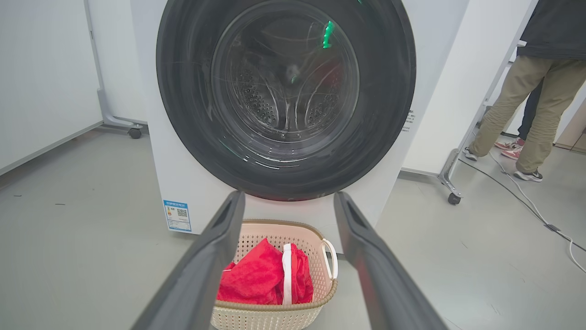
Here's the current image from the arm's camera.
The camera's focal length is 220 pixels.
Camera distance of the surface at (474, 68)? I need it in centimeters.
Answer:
81.1
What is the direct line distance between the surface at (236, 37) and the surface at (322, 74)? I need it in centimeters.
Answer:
17.2
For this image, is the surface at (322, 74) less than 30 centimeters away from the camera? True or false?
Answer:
false
